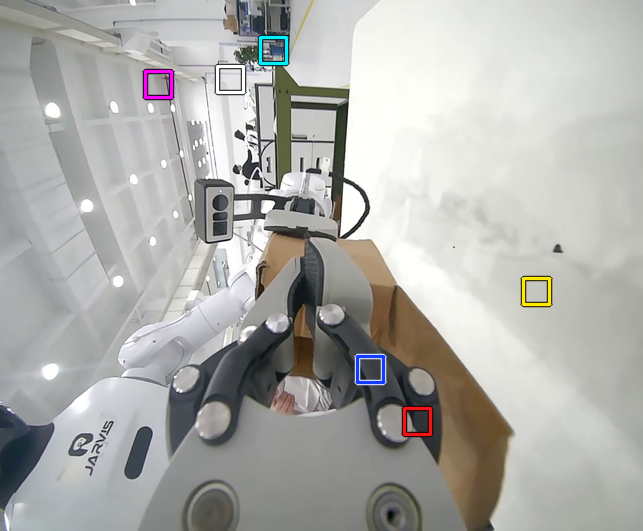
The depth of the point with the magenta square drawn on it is 520 centimetres.
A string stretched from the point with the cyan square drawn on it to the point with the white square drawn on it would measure 152 centimetres.
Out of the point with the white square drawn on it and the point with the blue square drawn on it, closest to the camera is the point with the blue square drawn on it.
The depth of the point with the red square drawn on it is 6 centimetres.
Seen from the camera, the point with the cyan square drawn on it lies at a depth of 419 centimetres.
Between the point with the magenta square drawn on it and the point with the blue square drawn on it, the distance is 746 centimetres.
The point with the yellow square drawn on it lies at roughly 20 centimetres from the camera.
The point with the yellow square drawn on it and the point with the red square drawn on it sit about 22 centimetres from each other.
